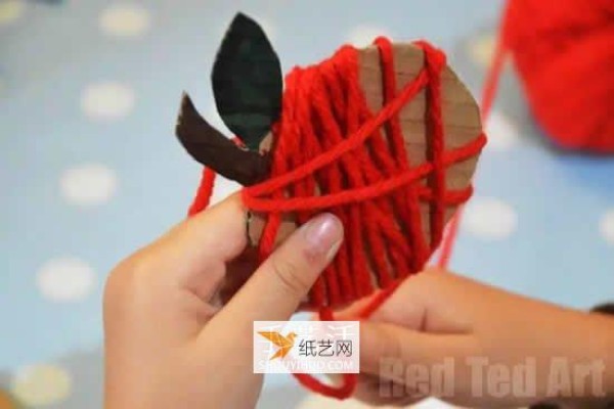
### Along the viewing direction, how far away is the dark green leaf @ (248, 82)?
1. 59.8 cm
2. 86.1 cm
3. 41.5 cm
3.

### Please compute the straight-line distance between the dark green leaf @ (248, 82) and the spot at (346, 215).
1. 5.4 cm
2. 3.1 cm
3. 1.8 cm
1.

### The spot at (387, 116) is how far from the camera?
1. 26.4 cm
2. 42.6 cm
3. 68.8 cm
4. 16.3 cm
2.

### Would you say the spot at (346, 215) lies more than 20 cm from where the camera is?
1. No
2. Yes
2.

